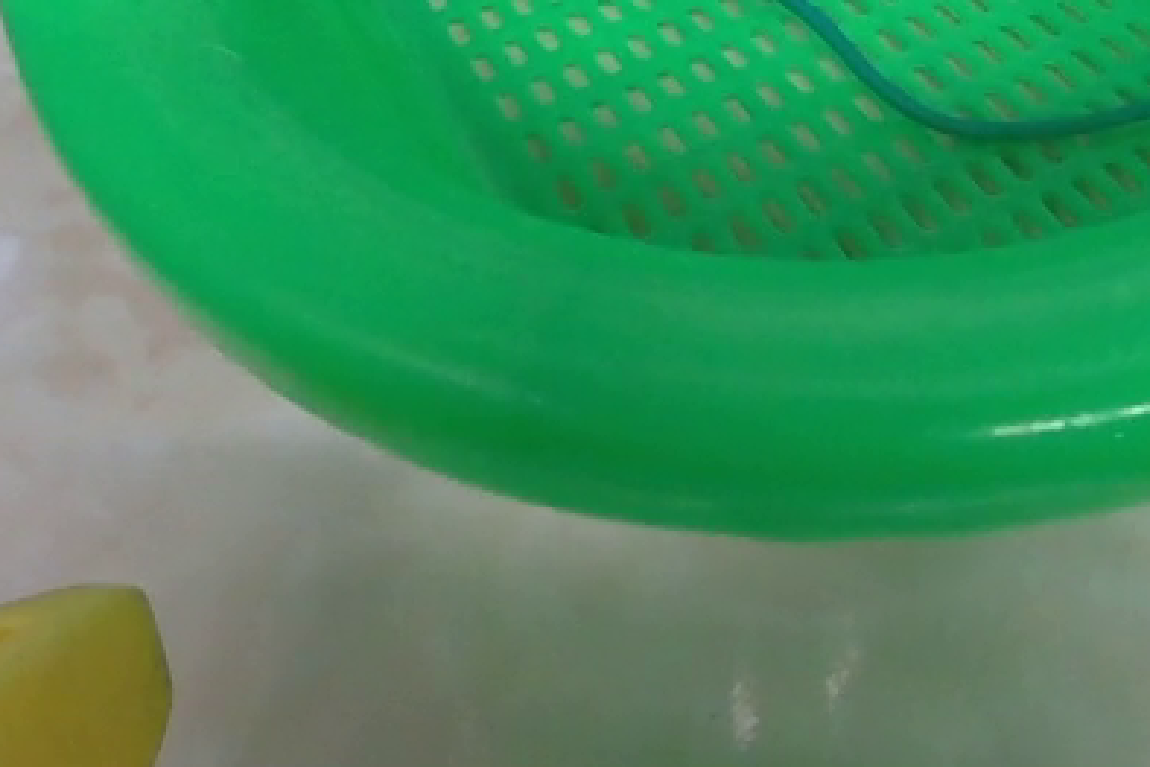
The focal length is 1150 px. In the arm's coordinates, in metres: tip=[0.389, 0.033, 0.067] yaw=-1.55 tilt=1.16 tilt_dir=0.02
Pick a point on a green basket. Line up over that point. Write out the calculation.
Green basket: at (684, 374)
Where the gripper would land: (729, 655)
Offset right in the image ≈ -0.002 m
Offset up in the image ≈ 0.000 m
Image right, in the arm's axes = (cos(yaw), sin(yaw)) = (cos(-1.55), sin(-1.55)) = (0.021, -1.000)
Image up, in the arm's axes = (-sin(yaw), cos(yaw)) = (1.000, 0.021)
Move = offset right × image right + offset up × image up = -0.002 × (0.021, -1.000) + 0.000 × (1.000, 0.021) = (0.000, 0.002) m
Goal = tip + move = (0.389, 0.033) + (0.000, 0.002) = (0.389, 0.035) m
Distance to move = √(0.000² + 0.002²) = 0.002 m
Lined up before the move (within 0.02 m)? 0.002 < 0.02, so yes
